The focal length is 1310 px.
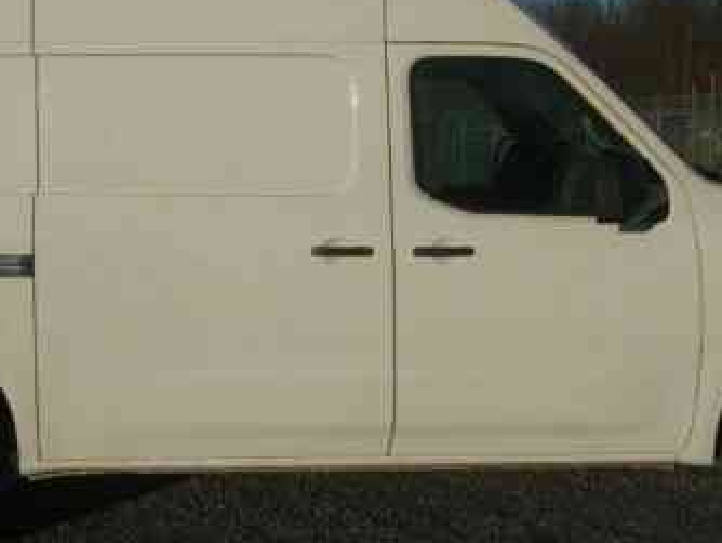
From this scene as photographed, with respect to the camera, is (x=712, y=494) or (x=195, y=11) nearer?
(x=195, y=11)

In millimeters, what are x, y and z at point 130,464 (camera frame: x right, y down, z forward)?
(-909, 758, 5133)

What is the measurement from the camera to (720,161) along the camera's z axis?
100ft

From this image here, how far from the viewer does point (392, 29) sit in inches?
202

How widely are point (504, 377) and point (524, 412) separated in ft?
0.54

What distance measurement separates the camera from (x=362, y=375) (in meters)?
5.09

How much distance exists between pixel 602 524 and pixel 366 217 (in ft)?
5.49

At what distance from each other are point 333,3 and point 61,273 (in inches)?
58.9

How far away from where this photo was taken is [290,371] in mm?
5070

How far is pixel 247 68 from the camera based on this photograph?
5.04 m

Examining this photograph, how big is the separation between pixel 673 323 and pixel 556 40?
1.21 metres

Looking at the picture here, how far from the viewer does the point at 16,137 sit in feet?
16.2

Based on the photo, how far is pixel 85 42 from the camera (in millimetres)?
4972

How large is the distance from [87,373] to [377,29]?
5.75 ft

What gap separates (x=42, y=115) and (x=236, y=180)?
2.59ft

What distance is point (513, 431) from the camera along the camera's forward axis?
5222 mm

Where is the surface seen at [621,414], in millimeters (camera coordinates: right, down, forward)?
(1017, 557, 5242)

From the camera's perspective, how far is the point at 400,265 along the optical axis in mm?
5067

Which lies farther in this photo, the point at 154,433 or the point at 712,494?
the point at 712,494

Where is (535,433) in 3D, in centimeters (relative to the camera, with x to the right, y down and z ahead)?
(68, 64, 524)
